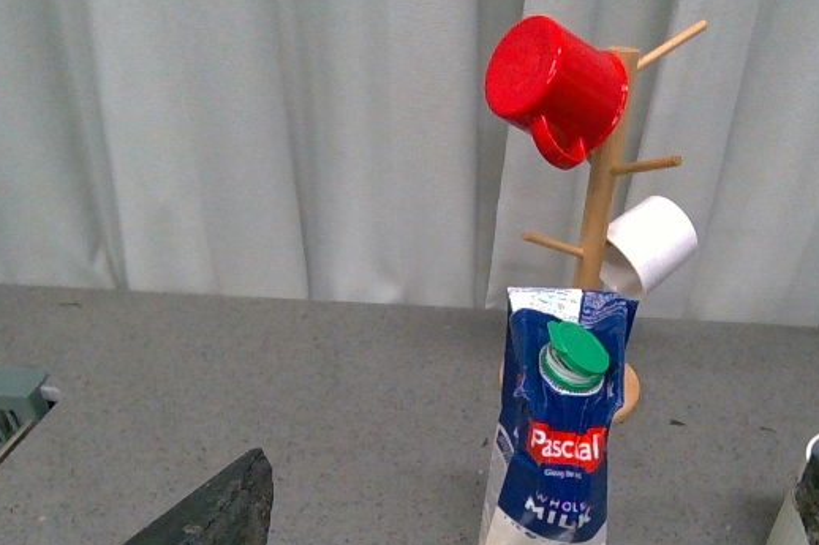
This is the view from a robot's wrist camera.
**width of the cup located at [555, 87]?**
3.7 inches.

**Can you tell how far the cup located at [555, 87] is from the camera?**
15.1 inches.

